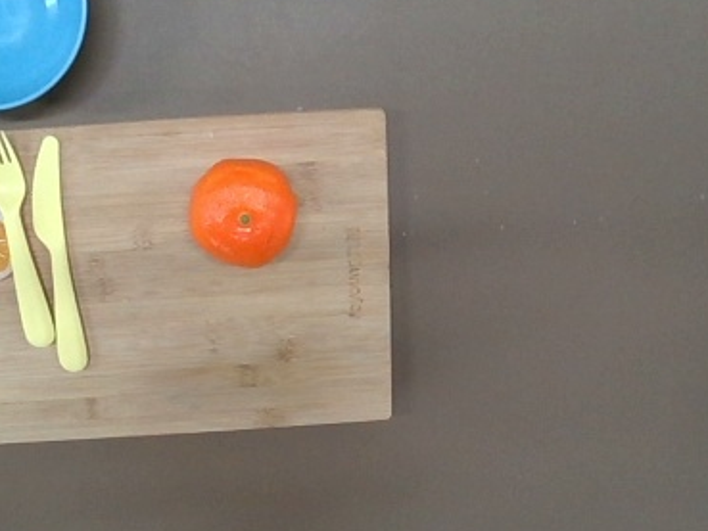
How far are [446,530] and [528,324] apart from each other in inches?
7.40

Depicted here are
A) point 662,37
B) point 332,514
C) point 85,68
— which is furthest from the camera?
point 332,514

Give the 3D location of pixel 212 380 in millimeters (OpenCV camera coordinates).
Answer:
(-109, 88, 558)

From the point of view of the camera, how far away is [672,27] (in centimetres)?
55.4

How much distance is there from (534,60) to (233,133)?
0.723ft

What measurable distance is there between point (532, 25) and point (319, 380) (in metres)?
0.299

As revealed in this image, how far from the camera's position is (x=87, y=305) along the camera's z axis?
53.2 cm

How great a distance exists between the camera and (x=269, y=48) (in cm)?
52.1

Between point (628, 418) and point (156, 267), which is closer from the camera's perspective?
point (156, 267)

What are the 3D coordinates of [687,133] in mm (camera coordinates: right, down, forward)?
(243, -97, 574)

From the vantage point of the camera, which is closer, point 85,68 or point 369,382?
point 85,68

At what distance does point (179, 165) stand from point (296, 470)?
261mm

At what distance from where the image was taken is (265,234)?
48.1 cm

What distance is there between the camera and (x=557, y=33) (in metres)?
0.544

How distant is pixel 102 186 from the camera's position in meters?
0.514

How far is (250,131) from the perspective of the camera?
1.703 ft

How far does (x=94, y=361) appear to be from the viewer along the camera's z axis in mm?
542

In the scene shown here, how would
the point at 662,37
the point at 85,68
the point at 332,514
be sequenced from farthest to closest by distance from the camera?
the point at 332,514
the point at 662,37
the point at 85,68

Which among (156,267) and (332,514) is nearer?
(156,267)

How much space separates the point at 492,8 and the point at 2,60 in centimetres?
33.8

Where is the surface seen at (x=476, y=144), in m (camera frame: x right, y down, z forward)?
(0.088, -0.088, 0.556)

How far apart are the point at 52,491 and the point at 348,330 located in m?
0.274

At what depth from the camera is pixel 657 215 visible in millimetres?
586
